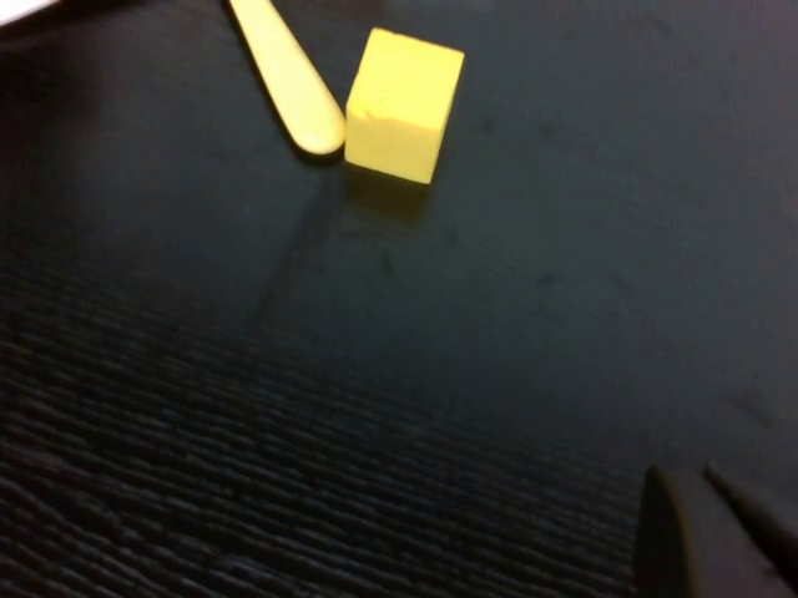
gripper opening for the yellow cube at 405,81 = 35 mm
max dimension of the yellow cube at 405,81 = 50 mm
distance camera to the yellow spoon at 312,115 = 300 mm
